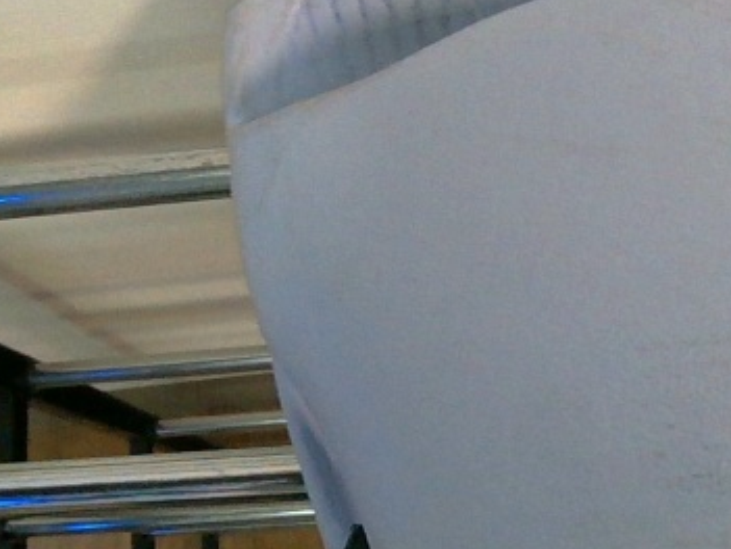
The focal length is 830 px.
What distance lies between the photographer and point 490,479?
71mm

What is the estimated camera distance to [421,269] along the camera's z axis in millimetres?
85

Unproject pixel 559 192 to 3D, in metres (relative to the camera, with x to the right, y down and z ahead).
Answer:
(0.019, -0.008, 0.084)

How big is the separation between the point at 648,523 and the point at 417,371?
0.025 m

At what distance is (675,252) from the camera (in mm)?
78

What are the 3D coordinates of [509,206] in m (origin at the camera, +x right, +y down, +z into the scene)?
(0.014, -0.007, 0.084)

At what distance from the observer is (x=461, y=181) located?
3.48 inches

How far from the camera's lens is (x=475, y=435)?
7.3cm

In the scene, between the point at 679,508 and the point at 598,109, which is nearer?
the point at 679,508

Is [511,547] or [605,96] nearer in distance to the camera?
[511,547]

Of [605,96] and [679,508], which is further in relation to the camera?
[605,96]

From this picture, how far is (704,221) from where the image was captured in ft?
0.263

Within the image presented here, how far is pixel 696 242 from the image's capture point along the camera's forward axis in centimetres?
7.9

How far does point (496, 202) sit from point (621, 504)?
0.033 meters

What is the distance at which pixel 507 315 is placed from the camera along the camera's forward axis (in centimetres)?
7.8

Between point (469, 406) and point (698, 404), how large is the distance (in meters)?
0.019

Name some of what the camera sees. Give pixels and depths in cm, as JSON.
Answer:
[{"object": "shoe", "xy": [594, 358], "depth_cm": 7.3}]
